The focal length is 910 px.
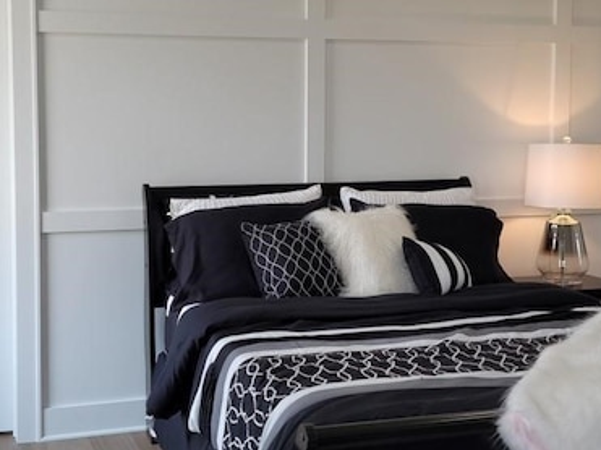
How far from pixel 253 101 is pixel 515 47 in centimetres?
129

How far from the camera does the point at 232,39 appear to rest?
12.5 ft

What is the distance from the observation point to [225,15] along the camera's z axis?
3762 millimetres

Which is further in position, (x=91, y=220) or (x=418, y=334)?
(x=91, y=220)

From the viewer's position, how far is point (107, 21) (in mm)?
3606

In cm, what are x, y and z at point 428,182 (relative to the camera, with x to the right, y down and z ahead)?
(57, -19, 409)

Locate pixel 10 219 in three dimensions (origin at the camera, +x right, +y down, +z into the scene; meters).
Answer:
(-1.19, -0.02, 3.68)

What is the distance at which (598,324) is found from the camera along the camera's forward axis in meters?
2.37

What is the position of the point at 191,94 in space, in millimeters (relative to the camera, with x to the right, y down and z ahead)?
(-455, -547, 3769)

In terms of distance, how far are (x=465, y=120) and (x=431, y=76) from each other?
265 mm

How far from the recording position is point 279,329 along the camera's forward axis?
2.74 m

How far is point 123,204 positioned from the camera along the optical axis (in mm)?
3732

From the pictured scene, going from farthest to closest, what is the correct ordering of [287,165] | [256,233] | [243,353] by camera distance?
[287,165], [256,233], [243,353]

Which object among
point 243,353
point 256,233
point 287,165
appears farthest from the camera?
point 287,165

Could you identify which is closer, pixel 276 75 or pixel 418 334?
pixel 418 334

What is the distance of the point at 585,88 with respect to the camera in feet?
14.3

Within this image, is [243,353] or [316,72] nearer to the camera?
[243,353]

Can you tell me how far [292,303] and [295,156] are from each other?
1.12 meters

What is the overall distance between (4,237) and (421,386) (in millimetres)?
2159

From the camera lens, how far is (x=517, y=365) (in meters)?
2.38

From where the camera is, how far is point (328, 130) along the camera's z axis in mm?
3976

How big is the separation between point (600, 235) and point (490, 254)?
111cm

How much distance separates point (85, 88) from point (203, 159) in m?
0.57
